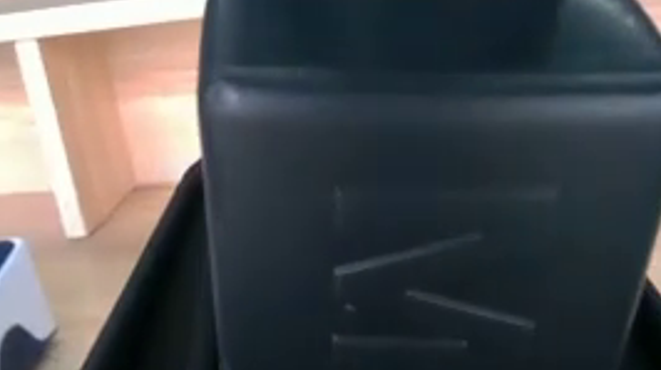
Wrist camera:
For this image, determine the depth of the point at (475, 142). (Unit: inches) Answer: ~2.2 in.
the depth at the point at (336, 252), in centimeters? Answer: ~6.2 cm.
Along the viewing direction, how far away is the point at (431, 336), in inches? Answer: ~2.6 in.
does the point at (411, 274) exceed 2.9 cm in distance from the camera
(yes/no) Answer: Yes.
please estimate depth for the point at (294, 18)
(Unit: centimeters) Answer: ~6.1 cm.
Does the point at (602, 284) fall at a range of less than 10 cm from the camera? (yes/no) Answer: Yes.
